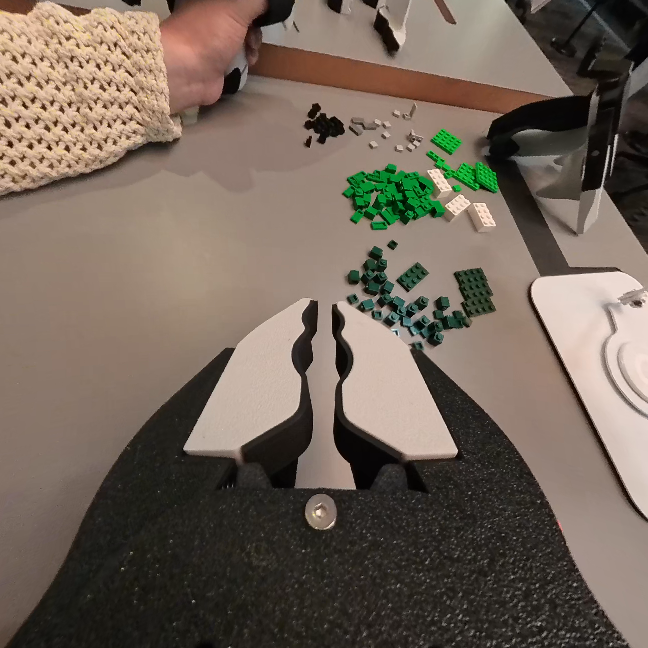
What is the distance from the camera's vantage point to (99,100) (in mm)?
205

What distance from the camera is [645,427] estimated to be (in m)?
0.24

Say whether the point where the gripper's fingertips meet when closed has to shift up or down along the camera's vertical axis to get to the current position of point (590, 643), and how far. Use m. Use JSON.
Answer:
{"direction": "down", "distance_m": 0.054}

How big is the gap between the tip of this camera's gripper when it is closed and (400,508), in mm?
104

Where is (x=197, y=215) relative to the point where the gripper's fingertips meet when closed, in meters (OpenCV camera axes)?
(-0.110, -0.084, 0.092)

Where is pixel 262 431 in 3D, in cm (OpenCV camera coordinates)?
(-1.5, 2.7, 6.7)

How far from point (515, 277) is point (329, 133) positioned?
0.841 feet

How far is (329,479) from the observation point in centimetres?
18.0

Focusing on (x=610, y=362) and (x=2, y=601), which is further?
(x=610, y=362)

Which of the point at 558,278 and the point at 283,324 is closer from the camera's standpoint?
the point at 283,324

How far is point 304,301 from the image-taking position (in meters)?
0.12

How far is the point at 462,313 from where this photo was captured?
0.25 meters

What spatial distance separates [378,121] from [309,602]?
0.42m

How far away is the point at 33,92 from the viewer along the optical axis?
0.616ft

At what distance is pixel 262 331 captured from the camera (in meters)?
0.10

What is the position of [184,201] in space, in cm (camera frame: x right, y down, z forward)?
(-12.2, -10.7, 23.8)

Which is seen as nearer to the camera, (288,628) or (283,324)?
(288,628)

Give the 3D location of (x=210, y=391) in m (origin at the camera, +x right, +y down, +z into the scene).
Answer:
(-0.032, 0.019, 0.078)

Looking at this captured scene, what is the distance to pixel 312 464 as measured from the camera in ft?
0.60

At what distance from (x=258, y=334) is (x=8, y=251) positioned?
22.7 centimetres

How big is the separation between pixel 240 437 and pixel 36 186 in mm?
284

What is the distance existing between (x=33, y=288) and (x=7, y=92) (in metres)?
0.13

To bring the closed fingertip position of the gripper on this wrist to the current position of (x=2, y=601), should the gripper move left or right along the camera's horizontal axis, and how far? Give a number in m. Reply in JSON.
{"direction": "left", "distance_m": 0.156}

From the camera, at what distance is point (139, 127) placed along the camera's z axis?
228 mm

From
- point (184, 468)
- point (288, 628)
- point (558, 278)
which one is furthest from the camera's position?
point (558, 278)

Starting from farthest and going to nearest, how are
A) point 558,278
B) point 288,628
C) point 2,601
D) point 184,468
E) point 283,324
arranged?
point 558,278
point 2,601
point 283,324
point 184,468
point 288,628

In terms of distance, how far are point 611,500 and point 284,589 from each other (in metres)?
0.31
